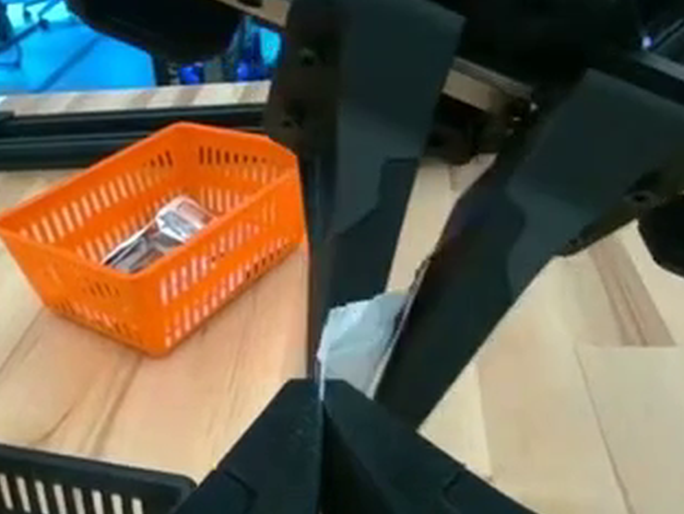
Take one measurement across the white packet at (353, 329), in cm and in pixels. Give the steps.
Physical size ≈ 1.3 cm
Endpoints: (326, 320), (392, 343)
Size in pixels = √((392 - 326)² + (343 - 320)²) = 70 px
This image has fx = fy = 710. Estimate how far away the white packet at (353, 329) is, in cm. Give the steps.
Depth = focal length × physical size / size in pixels = 710 × 1.3 / 70 = 13.2 cm
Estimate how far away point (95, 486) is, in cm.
22.2
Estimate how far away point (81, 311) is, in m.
0.369
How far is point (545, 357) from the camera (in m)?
0.322
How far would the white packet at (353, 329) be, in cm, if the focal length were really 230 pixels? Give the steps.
Depth = focal length × physical size / size in pixels = 230 × 1.3 / 70 = 4.3 cm
